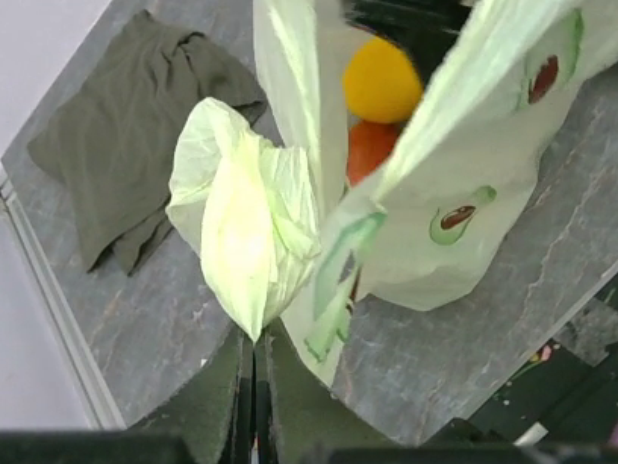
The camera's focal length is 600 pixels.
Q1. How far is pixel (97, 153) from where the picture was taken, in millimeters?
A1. around 648mm

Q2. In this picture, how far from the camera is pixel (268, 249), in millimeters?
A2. around 130mm

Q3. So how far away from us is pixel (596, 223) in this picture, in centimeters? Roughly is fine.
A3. around 39cm

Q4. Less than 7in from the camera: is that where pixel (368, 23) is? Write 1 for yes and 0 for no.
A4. 0

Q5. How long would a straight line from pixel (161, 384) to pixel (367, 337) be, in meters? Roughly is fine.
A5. around 0.21m

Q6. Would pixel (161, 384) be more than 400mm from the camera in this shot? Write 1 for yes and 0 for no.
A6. 1

